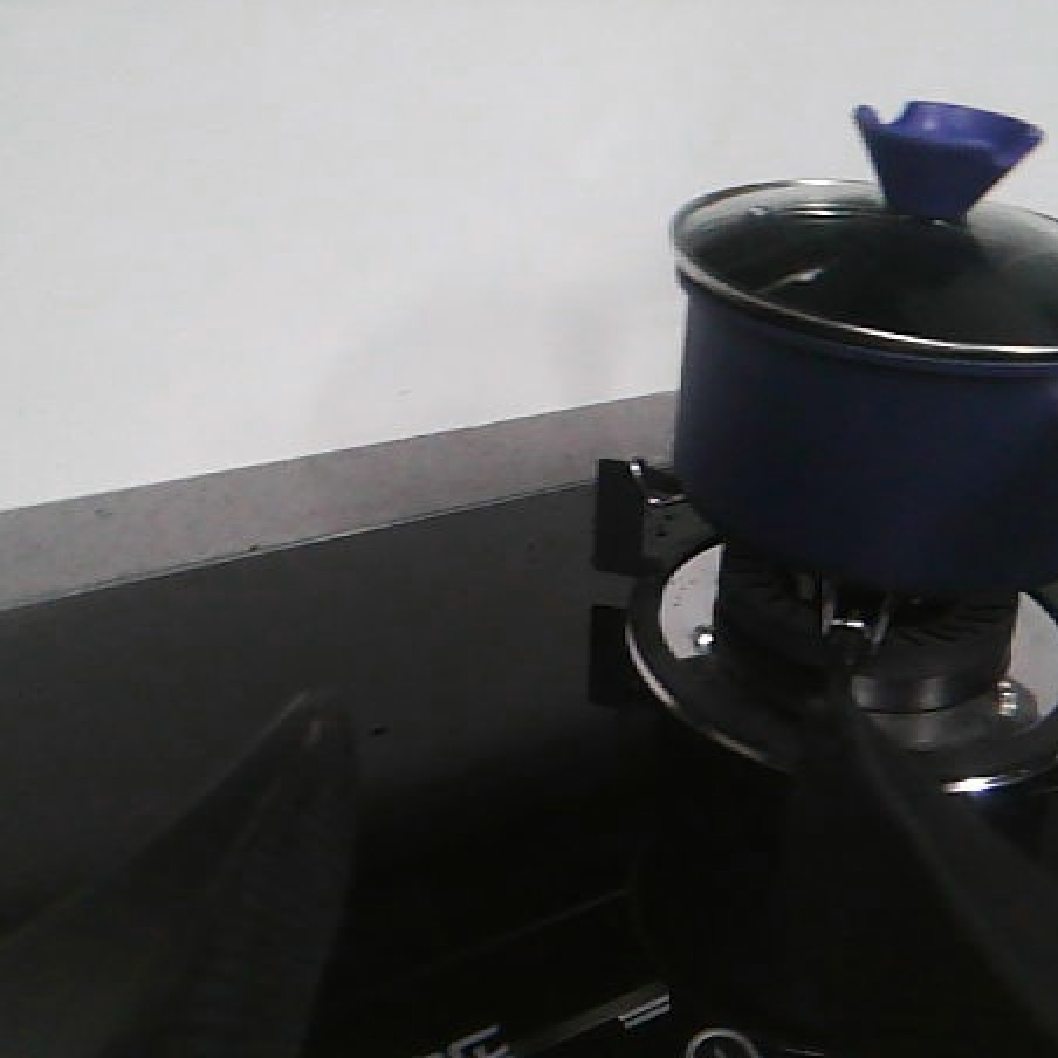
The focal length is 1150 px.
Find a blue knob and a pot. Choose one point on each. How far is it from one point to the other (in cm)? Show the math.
Blue knob: at (937, 157), depth ≈ 36.5 cm
Pot: at (925, 408), depth ≈ 33.5 cm
Difference across the image ≈ 8.1 cm
Depth difference = 36.5 - 33.5 = 3.0 cm
Distance = √(difference across the image² + depth difference²) = √(8.1² + 3.0²) = 8.6 cm
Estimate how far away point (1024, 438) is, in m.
0.337
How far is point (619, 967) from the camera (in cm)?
31.5
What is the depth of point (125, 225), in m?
0.529
